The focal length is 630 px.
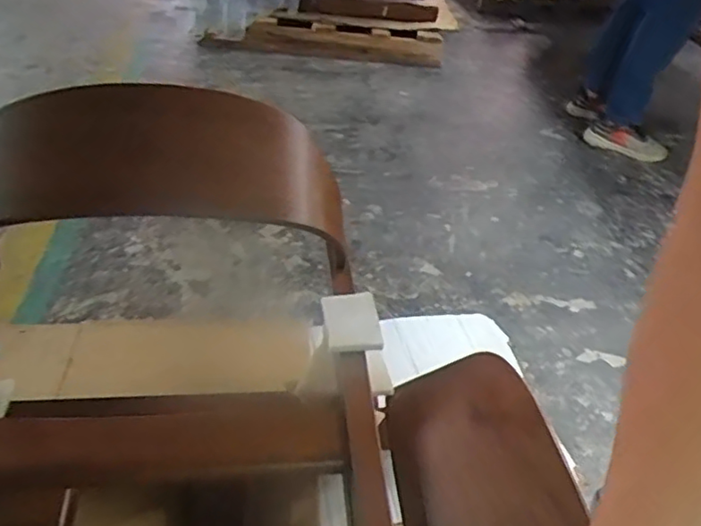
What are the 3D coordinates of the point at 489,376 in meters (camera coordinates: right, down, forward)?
(0.153, 0.124, 0.691)

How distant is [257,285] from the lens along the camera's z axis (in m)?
1.375

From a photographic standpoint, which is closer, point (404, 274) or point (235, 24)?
point (404, 274)

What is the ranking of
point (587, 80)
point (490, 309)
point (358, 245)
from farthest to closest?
1. point (587, 80)
2. point (358, 245)
3. point (490, 309)

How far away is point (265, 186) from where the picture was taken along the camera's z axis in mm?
863

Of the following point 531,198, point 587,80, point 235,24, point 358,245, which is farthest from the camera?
point 235,24

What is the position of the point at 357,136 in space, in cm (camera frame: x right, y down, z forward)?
(2.2, -41.7, 207.5)

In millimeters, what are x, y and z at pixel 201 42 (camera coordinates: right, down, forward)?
(-590, -874, 2498)

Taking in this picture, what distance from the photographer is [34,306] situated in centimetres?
127.2

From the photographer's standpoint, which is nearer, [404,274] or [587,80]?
[404,274]

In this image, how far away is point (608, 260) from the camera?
1577 mm

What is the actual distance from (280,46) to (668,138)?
1481 mm

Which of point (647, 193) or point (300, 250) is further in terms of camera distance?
point (647, 193)

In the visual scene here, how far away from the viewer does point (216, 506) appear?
81.3 centimetres

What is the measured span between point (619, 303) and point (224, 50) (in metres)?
1.799

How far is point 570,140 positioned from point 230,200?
1.629m

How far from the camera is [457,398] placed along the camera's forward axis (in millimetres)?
679

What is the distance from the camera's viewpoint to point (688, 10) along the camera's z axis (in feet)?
6.128

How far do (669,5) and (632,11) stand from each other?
0.366 feet

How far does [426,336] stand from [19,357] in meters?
0.668

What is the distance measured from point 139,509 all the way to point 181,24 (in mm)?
2245

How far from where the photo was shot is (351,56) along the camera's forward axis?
8.745ft

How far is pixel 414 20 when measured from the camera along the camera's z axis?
8.520 feet
